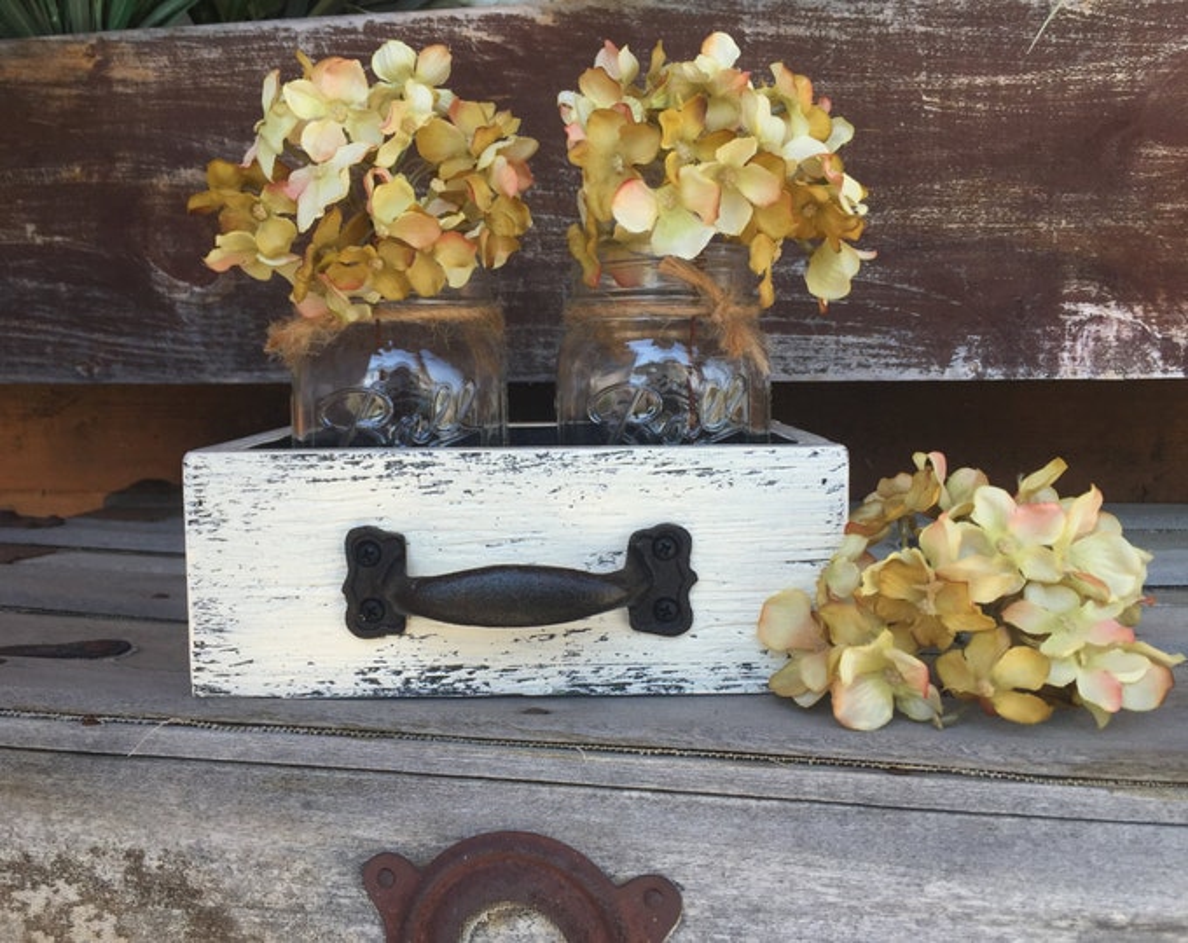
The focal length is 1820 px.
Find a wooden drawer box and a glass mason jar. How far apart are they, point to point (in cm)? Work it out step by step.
Wooden drawer box: pixel (479, 531), depth ~ 64.7 cm
Glass mason jar: pixel (664, 353), depth ~ 68.1 cm
Offset in the image plane ~ 9.4 cm
Depth offset = 68.1 - 64.7 = 3.4 cm
Distance = sqrt(offset in the image plane**2 + depth offset**2) = sqrt(9.4**2 + 3.4**2) = 10.0 cm
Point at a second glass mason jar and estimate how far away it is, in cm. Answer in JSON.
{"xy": [407, 379], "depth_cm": 68.6}
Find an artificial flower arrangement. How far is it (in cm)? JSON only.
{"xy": [972, 606], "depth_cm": 60.3}
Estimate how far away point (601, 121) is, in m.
0.610
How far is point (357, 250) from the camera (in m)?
0.638
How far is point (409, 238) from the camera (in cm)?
62.9
